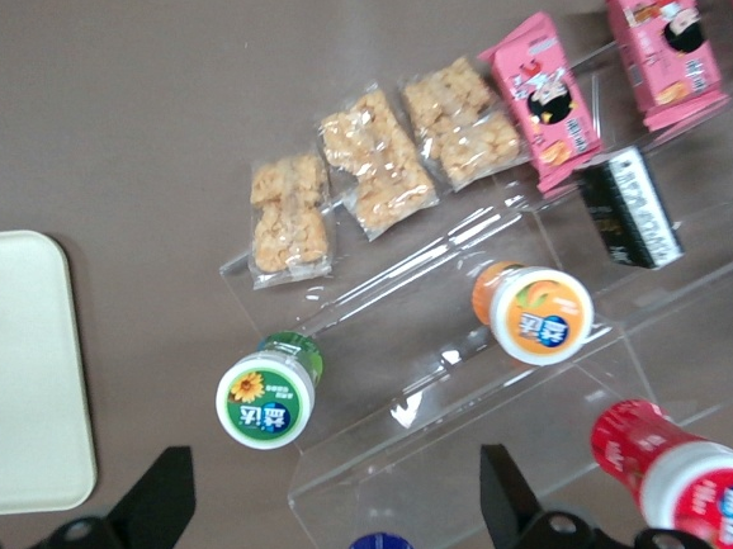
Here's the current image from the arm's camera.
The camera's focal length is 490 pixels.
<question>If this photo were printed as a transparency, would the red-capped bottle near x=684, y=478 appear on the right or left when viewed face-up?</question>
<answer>Right.</answer>
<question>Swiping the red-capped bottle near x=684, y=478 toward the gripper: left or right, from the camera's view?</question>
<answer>Left.</answer>
